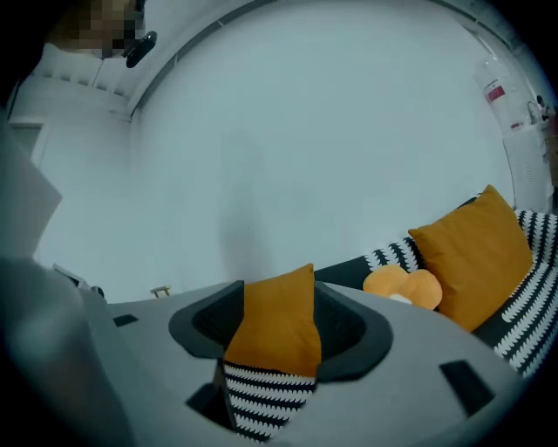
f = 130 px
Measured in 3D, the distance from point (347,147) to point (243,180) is 43.5 centimetres.
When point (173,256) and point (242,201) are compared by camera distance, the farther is point (173,256).
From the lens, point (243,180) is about 54.8 centimetres away.
